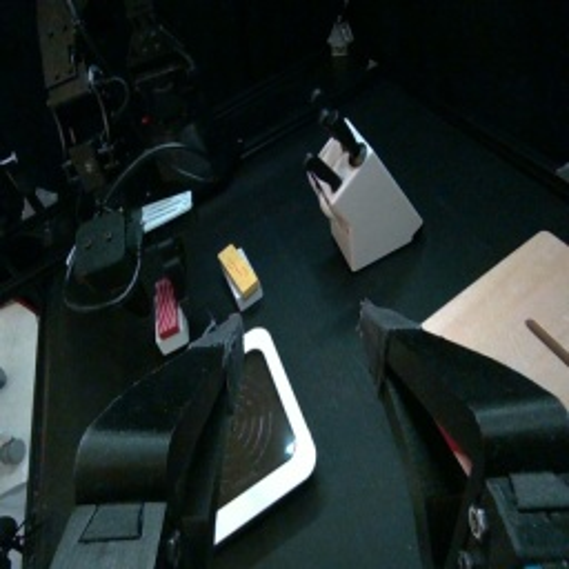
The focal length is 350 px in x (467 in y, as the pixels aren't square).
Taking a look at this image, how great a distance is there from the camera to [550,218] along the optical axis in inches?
17.47

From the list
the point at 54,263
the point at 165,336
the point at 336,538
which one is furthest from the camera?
the point at 54,263

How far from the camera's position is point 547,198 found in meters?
0.461

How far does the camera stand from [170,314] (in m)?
0.442

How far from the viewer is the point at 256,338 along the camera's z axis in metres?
0.426

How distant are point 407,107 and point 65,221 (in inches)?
28.16

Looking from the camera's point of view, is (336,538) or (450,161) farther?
(450,161)

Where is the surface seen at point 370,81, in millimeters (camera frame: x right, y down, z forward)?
(174, -315, 724)

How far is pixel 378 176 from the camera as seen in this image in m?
0.424

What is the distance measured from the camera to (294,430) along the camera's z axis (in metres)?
0.356

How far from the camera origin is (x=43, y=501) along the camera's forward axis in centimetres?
40.8

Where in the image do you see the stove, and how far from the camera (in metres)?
[258,445], 0.355 metres

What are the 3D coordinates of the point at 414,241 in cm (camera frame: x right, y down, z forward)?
(17.6, -4.3, 47.8)

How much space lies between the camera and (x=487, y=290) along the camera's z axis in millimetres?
389

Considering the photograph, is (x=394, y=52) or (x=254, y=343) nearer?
(x=254, y=343)

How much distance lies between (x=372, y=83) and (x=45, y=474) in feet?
2.468

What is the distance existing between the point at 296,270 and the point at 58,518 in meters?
0.365

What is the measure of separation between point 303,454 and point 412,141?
17.90 inches
